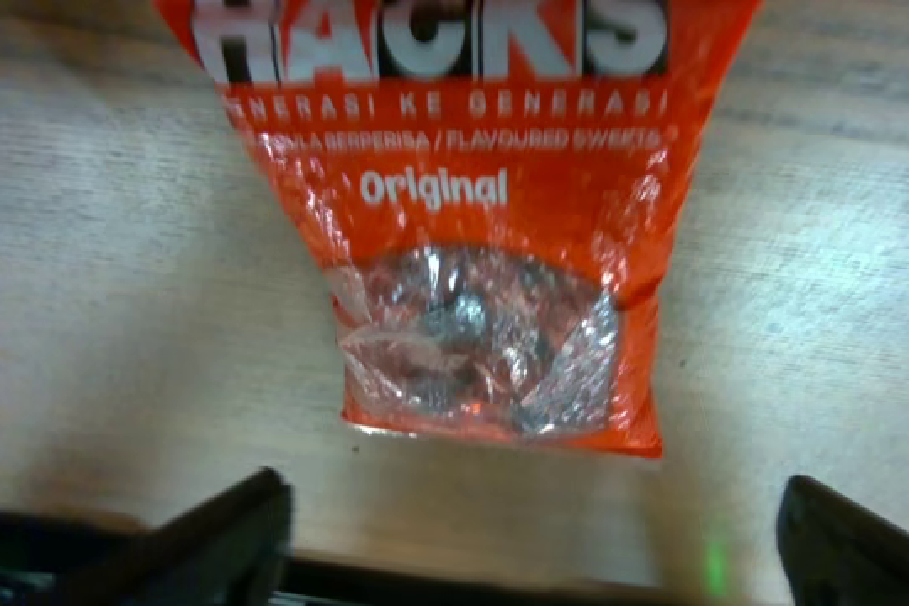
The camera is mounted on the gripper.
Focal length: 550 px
The separation between the fingertips and the red crinkly plastic snack packet measures 6.9cm.
